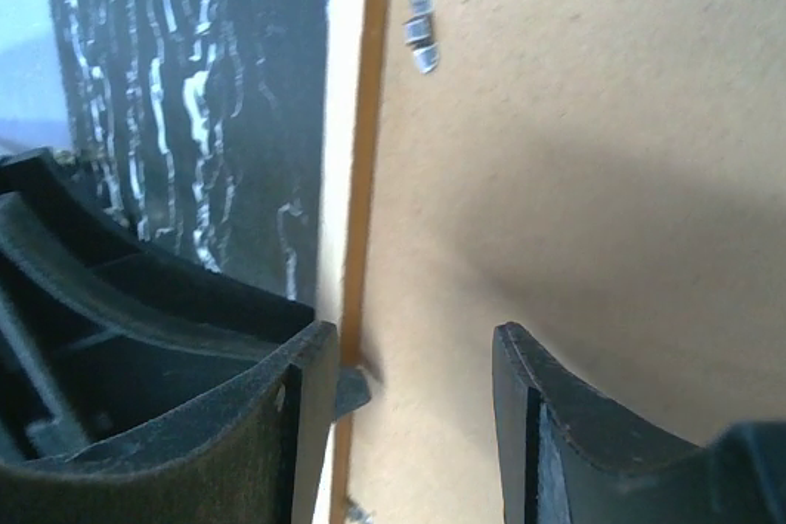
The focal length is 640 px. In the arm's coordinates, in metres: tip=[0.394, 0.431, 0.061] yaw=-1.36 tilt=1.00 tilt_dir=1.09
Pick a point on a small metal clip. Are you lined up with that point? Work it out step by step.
Small metal clip: at (421, 40)
Where the gripper would land if it went straight down: (504, 304)
Offset right in the picture ≈ -0.030 m
Offset up in the picture ≈ 0.066 m
Picture right, in the arm's axes = (cos(yaw), sin(yaw)) = (cos(-1.36), sin(-1.36)) = (0.209, -0.978)
Picture up, in the arm's axes = (-sin(yaw), cos(yaw)) = (0.978, 0.209)
Move = offset right × picture right + offset up × picture up = -0.030 × (0.209, -0.978) + 0.066 × (0.978, 0.209) = (0.058, 0.043) m
New position = tip + move = (0.394, 0.431) + (0.058, 0.043) = (0.452, 0.474) m
Distance to move = √(0.058² + 0.043²) = 0.072 m
Lined up (within 0.02 m)? 0.072 ≥ 0.02, so no
